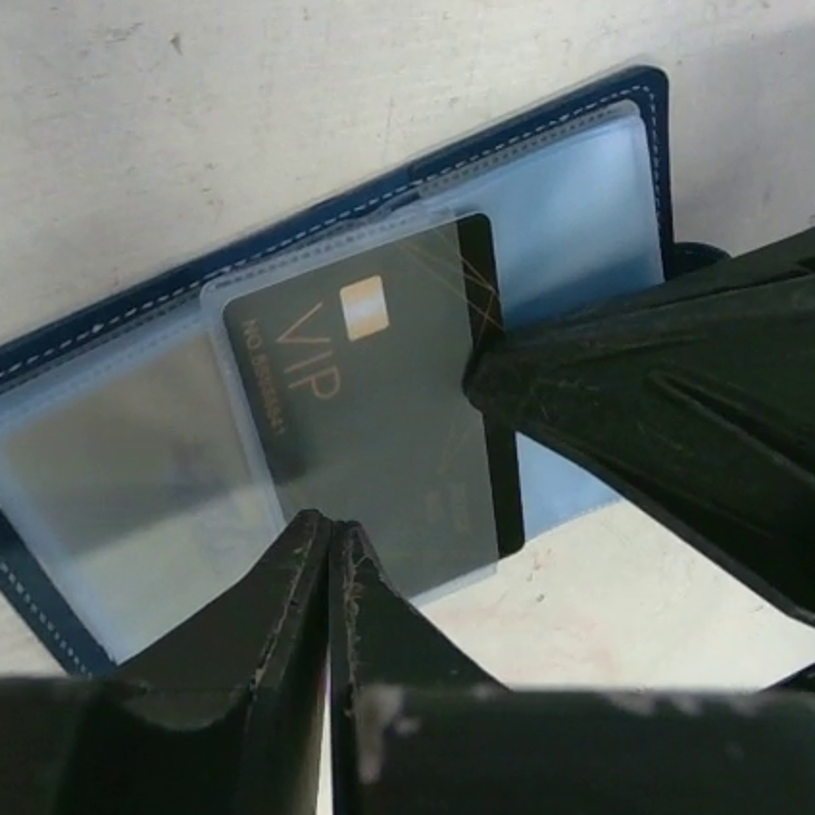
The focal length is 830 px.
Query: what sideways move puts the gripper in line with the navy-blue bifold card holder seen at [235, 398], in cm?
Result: 1.8 centimeters to the left to line up with the navy-blue bifold card holder seen at [235, 398].
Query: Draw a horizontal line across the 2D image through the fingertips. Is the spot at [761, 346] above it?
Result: Yes.
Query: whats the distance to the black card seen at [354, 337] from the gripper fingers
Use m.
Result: Something like 0.037 meters.
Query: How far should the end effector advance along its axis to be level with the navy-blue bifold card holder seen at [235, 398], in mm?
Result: Approximately 22 millimeters.
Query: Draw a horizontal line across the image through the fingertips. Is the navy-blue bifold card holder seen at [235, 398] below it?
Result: No.
